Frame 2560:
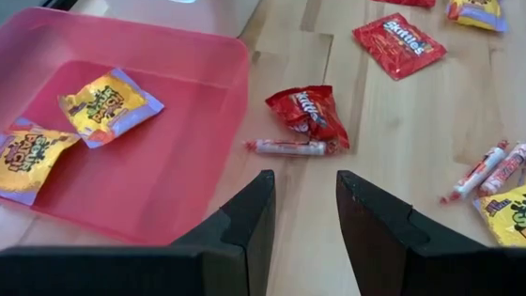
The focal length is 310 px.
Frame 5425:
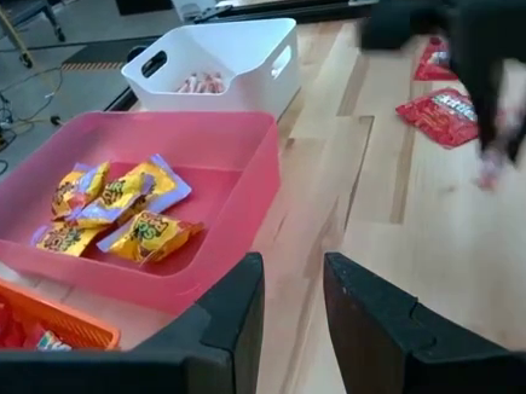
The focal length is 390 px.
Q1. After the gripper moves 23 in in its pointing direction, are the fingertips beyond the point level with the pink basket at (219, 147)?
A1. Yep.

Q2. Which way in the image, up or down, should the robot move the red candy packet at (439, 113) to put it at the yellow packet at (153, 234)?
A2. down

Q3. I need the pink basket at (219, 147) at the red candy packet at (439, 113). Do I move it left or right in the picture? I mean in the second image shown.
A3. right

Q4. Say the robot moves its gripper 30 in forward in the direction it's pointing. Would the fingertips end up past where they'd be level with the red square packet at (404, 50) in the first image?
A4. Yep.

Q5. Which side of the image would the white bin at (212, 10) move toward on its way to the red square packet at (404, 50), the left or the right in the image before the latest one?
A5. right

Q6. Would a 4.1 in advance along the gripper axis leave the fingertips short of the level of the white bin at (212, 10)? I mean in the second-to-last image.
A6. Yep.

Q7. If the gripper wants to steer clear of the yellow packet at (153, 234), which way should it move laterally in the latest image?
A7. right

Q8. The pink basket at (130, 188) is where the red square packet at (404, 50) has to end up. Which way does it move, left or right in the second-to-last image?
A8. left

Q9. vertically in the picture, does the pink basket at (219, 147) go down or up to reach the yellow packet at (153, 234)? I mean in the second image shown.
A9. down

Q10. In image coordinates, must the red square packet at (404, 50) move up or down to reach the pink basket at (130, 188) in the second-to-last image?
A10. down

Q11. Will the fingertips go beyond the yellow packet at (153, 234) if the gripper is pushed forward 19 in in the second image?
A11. Yep.

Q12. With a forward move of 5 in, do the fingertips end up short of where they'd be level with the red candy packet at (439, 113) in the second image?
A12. Yep.

